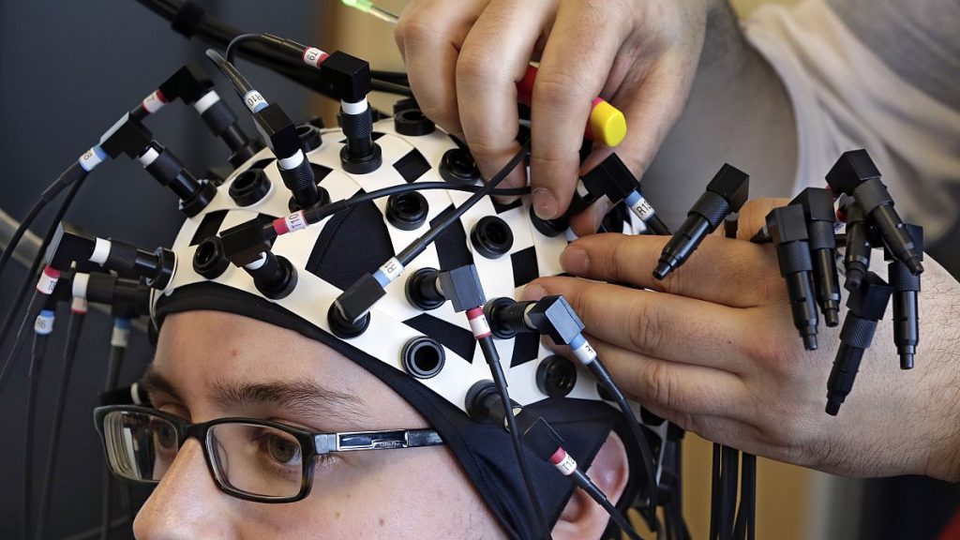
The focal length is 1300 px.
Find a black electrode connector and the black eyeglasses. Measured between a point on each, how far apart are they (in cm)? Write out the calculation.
Black electrode connector: at (906, 300), depth ~ 48.4 cm
Black eyeglasses: at (234, 449), depth ~ 56.8 cm
Difference across the image ~ 27.4 cm
Depth difference = 56.8 - 48.4 = 8.4 cm
Distance = sqrt(difference across the image**2 + depth difference**2) = sqrt(27.4**2 + 8.4**2) = 28.7 cm
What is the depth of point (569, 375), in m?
0.580
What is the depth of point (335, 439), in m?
0.545
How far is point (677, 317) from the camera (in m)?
0.529
